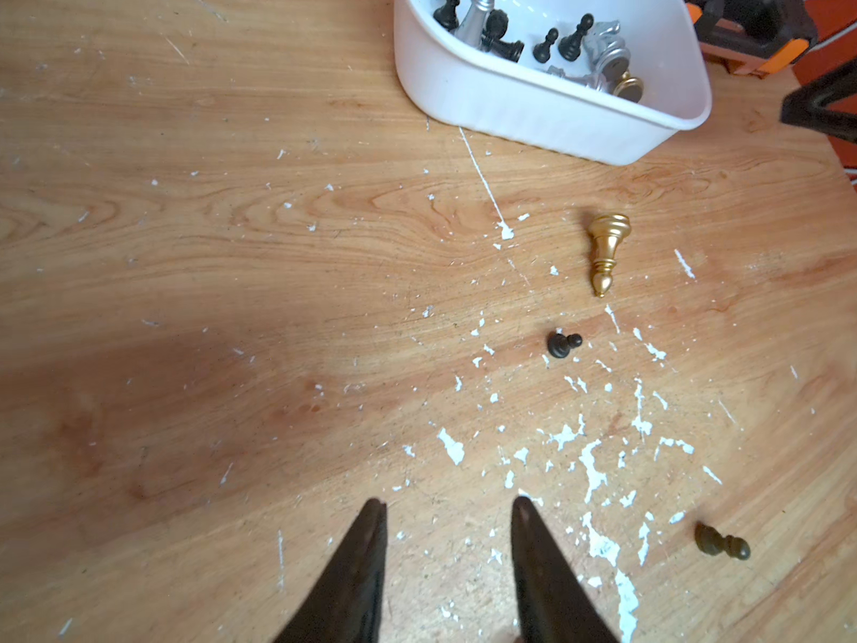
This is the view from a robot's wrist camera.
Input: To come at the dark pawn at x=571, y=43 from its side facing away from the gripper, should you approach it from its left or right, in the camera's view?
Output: right
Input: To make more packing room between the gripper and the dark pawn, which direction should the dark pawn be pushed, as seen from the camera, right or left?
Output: right
